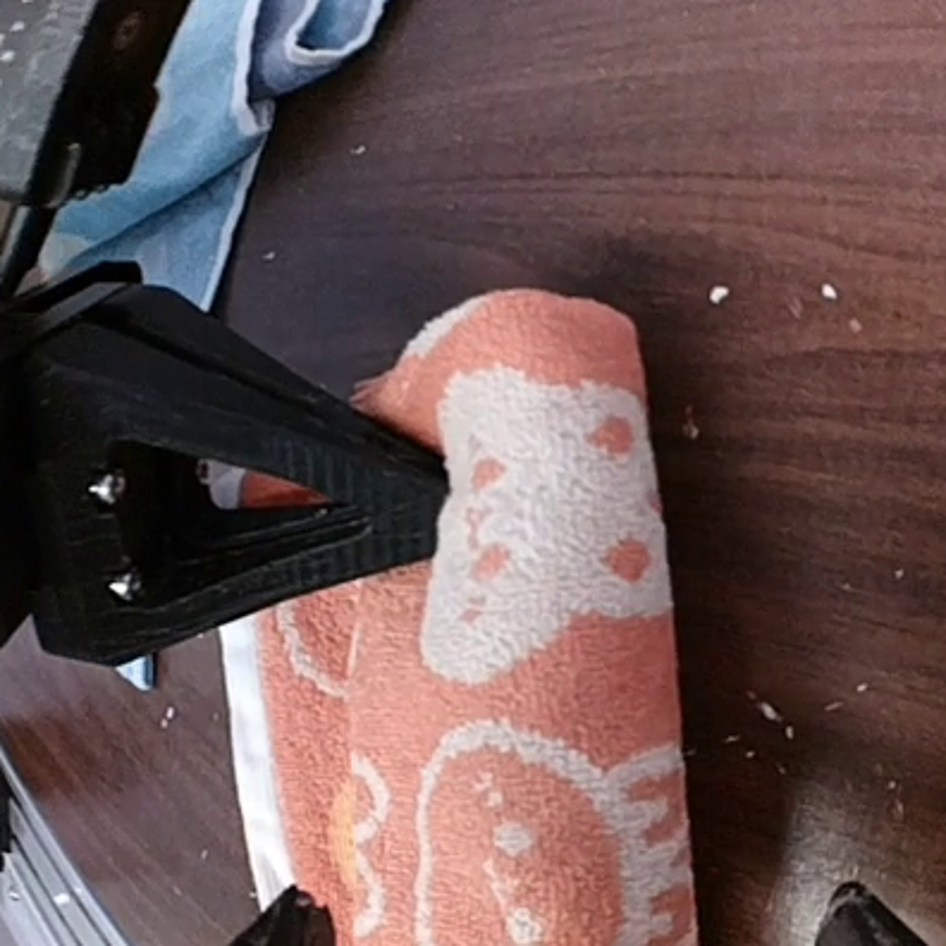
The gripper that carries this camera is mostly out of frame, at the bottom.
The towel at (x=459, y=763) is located 36 mm from the end effector's fingertips.
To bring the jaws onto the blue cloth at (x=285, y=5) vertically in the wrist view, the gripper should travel 148 mm up.
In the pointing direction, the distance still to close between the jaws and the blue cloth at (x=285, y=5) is 211 mm.
